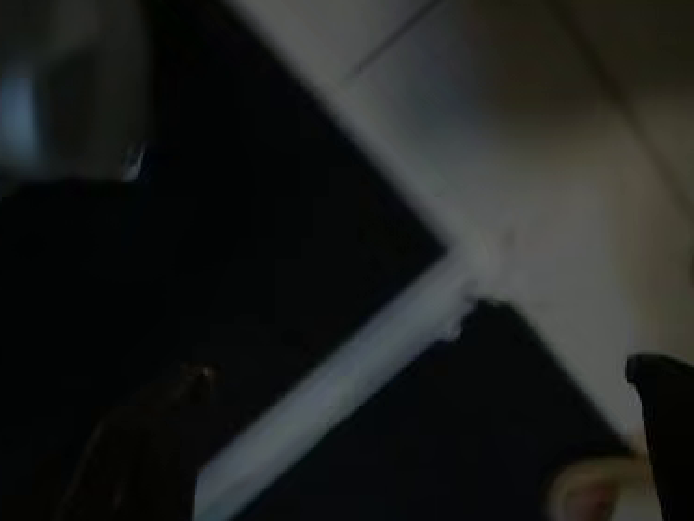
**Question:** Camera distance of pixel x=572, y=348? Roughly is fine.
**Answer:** approx. 71 cm

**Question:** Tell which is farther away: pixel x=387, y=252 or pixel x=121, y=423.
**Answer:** pixel x=387, y=252

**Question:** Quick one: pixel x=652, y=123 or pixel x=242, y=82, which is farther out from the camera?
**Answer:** pixel x=652, y=123

